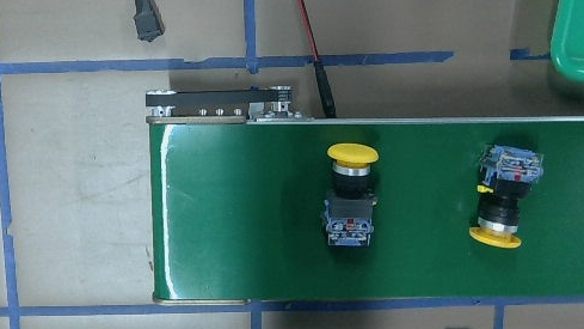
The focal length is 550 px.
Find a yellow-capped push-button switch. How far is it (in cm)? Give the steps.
Pixel: (350, 154)
Edge pixels: (329, 156), (377, 156)
Apparent size = 377 - 329 = 48 px
True size ≈ 3.9 cm
Depth = focal length * true size / apparent size = 550 * 3.9 / 48 = 44.7 cm
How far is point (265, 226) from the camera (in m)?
0.46
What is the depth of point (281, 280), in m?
0.47
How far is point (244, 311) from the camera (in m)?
0.55
